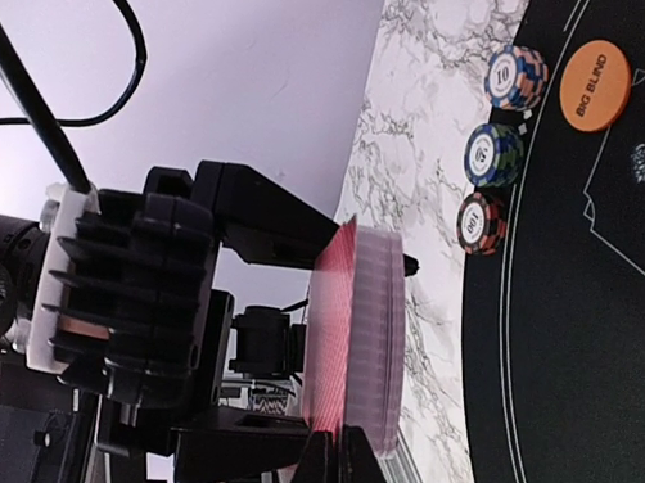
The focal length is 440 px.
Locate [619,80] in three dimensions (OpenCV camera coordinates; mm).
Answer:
(142, -76, 169)

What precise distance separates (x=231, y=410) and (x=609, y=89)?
0.736 ft

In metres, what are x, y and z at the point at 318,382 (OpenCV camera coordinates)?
(-0.002, 0.045, 0.137)

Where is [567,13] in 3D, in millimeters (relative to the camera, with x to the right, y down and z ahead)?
(141, -130, 204)

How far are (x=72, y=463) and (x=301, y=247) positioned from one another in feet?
15.970

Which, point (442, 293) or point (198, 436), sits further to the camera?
point (442, 293)

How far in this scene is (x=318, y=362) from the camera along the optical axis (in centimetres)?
14.0

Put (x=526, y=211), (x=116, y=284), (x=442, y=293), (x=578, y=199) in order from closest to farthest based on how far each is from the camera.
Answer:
(x=116, y=284), (x=578, y=199), (x=526, y=211), (x=442, y=293)

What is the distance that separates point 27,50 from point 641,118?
0.707 meters

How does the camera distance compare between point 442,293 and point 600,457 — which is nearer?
point 600,457

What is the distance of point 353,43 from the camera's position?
57.6cm

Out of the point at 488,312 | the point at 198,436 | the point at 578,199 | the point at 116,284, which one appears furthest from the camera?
the point at 488,312

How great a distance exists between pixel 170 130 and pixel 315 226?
1.746 feet

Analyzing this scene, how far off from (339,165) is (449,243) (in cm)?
37.3

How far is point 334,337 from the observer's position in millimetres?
123

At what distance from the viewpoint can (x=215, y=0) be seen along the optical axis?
0.519m

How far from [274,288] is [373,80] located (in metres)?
0.413

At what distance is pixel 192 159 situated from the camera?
0.642 metres

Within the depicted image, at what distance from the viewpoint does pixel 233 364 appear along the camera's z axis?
47.3 cm

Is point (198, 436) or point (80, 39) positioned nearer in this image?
point (198, 436)

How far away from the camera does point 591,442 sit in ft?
0.562

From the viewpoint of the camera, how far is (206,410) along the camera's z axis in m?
0.157

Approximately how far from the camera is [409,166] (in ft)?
1.361
